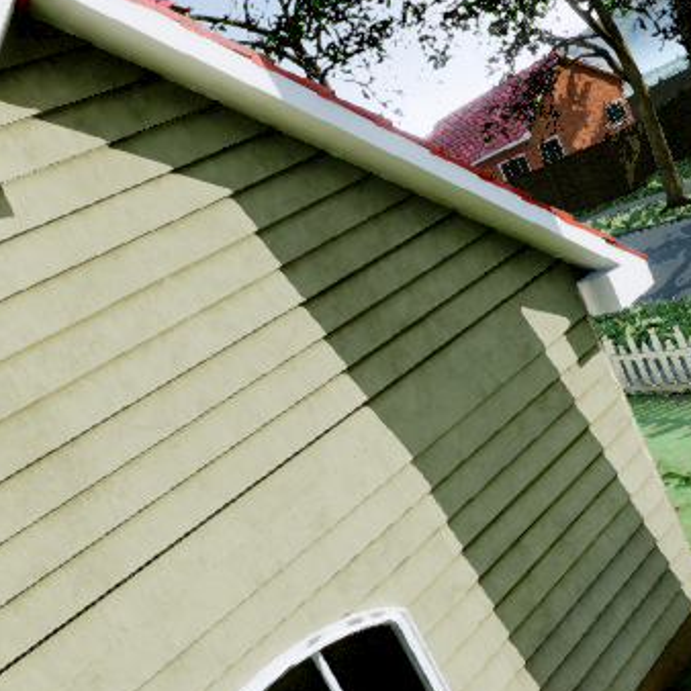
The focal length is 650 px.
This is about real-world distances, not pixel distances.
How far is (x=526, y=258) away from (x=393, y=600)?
2693mm

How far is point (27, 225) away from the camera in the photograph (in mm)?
3188

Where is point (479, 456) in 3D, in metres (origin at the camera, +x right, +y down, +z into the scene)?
(0.93, 0.79, 4.60)

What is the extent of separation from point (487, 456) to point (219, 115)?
2.87m

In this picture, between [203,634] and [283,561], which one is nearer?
[203,634]

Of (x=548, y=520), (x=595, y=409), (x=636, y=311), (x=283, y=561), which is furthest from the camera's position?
(x=636, y=311)

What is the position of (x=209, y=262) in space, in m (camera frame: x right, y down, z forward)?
(-0.78, -0.47, 3.70)

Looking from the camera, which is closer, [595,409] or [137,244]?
[137,244]

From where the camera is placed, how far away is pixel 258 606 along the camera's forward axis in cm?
362

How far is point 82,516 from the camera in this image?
3194 mm

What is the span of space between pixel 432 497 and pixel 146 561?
6.26 ft

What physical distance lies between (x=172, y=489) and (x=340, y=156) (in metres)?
2.30

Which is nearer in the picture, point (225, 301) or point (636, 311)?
point (225, 301)

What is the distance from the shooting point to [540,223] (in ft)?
15.6

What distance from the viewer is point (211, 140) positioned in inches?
148

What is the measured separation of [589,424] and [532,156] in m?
34.5

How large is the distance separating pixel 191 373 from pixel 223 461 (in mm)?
525

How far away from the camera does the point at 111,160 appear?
11.3ft

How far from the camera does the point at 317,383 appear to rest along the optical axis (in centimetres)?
398

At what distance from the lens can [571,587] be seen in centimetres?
496

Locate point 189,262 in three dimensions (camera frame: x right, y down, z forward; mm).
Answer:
(-874, -457, 3617)

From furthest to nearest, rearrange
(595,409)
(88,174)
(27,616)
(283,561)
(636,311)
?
(636,311), (595,409), (283,561), (88,174), (27,616)

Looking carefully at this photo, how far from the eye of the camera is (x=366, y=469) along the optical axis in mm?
4093
